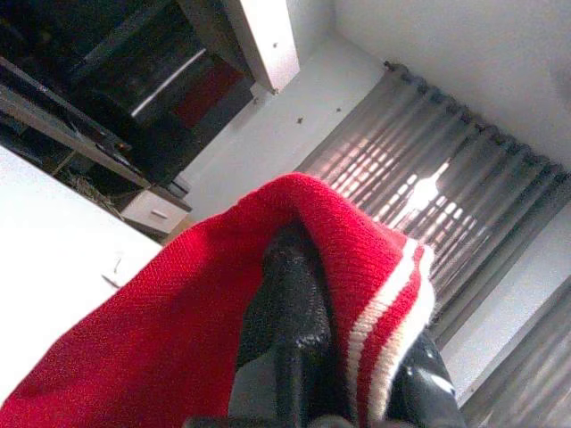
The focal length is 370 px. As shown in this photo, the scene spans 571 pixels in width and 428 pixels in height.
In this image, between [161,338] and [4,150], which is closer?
[161,338]

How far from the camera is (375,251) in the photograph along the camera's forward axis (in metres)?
0.062

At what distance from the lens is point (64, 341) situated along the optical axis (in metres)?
0.097

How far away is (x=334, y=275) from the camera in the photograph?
0.209 feet

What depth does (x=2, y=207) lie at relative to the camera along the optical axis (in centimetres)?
43.5

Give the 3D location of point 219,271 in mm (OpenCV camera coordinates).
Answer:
(-19, 16, 98)

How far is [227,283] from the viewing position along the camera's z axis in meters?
0.099

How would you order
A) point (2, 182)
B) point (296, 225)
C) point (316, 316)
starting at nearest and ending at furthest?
1. point (316, 316)
2. point (296, 225)
3. point (2, 182)

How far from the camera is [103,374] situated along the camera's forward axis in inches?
3.74

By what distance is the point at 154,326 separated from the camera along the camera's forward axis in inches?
3.76

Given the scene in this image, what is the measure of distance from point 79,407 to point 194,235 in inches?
2.09

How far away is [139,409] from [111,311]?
0.090 feet

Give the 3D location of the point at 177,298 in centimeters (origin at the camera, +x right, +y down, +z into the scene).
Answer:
(-2.9, 2.3, 9.5)

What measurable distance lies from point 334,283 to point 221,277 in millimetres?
45

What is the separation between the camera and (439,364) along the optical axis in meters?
0.059

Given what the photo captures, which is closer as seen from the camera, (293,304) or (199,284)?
(293,304)

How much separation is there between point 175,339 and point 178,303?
11mm

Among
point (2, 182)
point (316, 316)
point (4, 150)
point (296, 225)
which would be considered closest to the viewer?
point (316, 316)

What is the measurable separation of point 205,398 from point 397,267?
6.8 cm

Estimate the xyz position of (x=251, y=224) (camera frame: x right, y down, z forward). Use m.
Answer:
(-0.010, 0.003, 0.096)

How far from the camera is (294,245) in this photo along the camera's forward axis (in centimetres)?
7.0

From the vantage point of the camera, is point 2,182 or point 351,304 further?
point 2,182
